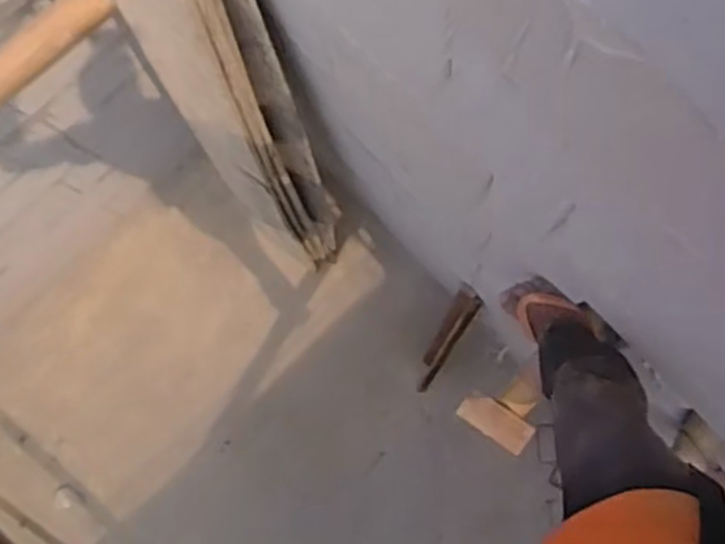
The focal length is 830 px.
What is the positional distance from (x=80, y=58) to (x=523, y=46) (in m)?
2.27

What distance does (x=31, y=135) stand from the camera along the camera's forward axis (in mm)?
2756

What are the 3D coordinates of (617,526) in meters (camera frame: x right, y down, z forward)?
(0.216, 0.215, 0.690)

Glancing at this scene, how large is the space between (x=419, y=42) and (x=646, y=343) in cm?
59.8

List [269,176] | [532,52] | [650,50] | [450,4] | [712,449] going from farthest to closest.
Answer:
[269,176] > [712,449] > [450,4] > [532,52] > [650,50]

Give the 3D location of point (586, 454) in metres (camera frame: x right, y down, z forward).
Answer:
(0.234, 0.191, 0.853)

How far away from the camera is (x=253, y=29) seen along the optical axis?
1.53 m

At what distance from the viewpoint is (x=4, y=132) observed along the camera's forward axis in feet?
8.63

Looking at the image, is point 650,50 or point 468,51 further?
point 468,51

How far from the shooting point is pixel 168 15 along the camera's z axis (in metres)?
1.46

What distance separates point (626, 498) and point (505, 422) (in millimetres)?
741

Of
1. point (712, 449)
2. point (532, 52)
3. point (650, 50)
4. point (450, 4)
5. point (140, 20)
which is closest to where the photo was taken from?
point (650, 50)

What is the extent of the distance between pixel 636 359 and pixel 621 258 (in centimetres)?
44.5

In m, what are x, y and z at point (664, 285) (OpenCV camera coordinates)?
(0.326, 0.014, 0.876)

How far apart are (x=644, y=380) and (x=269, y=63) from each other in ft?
3.11

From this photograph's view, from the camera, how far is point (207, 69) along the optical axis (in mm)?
1631

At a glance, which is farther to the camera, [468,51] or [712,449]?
[712,449]

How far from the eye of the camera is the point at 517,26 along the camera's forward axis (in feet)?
2.10

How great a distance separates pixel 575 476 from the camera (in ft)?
2.79

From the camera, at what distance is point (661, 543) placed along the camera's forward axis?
643mm

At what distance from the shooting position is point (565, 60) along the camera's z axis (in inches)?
23.55

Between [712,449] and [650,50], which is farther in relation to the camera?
[712,449]

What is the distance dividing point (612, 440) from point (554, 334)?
533mm
